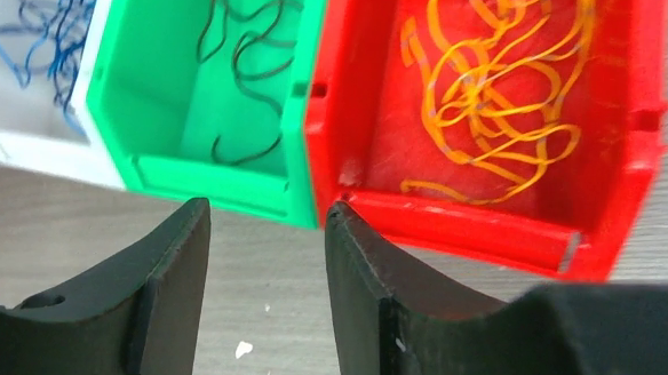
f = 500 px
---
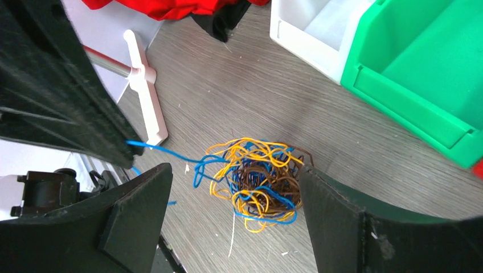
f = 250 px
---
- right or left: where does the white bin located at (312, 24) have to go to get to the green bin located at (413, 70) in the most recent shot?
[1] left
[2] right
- [2] right
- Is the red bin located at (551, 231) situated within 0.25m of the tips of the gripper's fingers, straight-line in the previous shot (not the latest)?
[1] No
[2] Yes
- [2] Yes
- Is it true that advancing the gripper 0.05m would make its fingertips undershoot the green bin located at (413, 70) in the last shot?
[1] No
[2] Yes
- [2] Yes
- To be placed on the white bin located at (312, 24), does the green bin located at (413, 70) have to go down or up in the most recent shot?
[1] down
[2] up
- [2] up
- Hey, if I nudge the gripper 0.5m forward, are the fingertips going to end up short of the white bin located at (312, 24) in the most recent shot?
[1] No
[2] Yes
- [1] No
